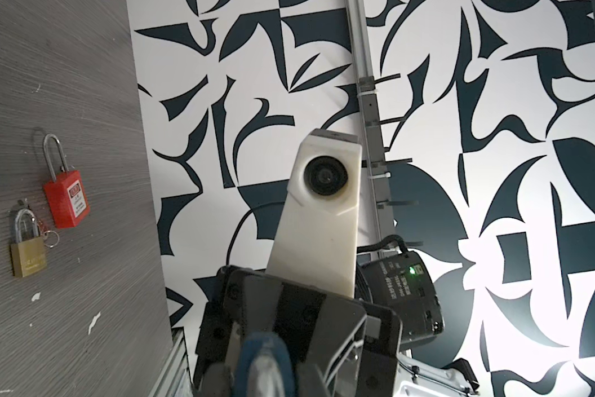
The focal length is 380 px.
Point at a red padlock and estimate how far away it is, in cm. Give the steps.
Location: (66, 195)
Edges: (47, 134), (74, 225)
Size in the image = sqrt((74 - 47)^2 + (225 - 134)^2) = 95 px
Real size ≈ 9.5 cm
Depth = focal length * real size / size in the image = 380 * 9.5 / 95 = 38.0 cm
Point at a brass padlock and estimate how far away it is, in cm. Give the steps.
Location: (29, 249)
Edges: (21, 208), (31, 274)
Size in the image = sqrt((31 - 21)^2 + (274 - 208)^2) = 67 px
Real size ≈ 5.4 cm
Depth = focal length * real size / size in the image = 380 * 5.4 / 67 = 30.6 cm
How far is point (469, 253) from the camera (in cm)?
77.4
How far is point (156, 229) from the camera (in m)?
0.711
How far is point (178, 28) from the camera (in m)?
0.777
